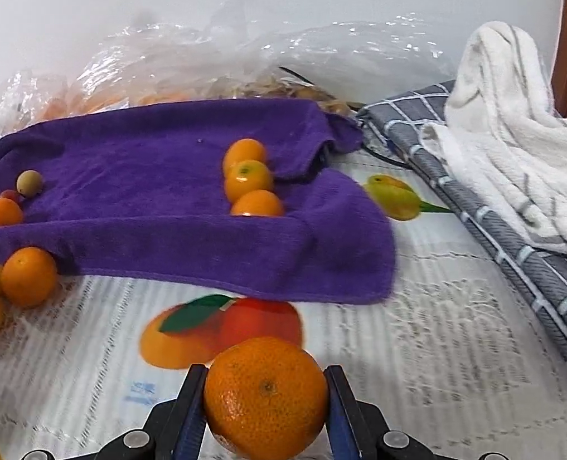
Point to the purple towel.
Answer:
(158, 208)

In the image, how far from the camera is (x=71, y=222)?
0.579ft

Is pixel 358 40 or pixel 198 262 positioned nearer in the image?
pixel 198 262

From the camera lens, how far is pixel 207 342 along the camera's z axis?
0.519ft

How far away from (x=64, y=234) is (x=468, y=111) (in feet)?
1.163

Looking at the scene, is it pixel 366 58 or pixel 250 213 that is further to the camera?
pixel 366 58

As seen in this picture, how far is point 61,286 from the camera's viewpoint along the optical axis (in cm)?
18.5

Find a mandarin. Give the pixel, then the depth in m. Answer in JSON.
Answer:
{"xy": [265, 397], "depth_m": 0.087}

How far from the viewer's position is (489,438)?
0.378 feet

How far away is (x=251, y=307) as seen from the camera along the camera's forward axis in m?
0.176

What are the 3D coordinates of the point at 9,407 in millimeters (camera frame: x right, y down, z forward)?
(-144, 86, 118)

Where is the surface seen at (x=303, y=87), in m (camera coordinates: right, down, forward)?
(0.024, -0.162, 0.364)

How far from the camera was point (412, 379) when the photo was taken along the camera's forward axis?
14.2 cm

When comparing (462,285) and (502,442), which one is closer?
(502,442)

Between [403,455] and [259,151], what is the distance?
22.5 centimetres

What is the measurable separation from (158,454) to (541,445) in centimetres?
17.2

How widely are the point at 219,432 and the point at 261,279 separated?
3.83 inches

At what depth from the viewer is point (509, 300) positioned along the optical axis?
0.180 m

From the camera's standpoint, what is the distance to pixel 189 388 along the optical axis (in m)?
0.090
